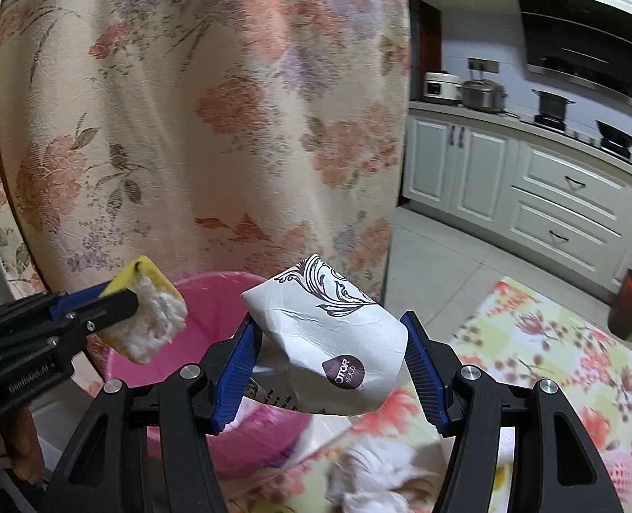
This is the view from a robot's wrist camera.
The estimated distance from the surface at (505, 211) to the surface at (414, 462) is 1.59 meters.
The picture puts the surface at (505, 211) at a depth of 1.33 meters.
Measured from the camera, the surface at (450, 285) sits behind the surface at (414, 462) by 1.08 meters.
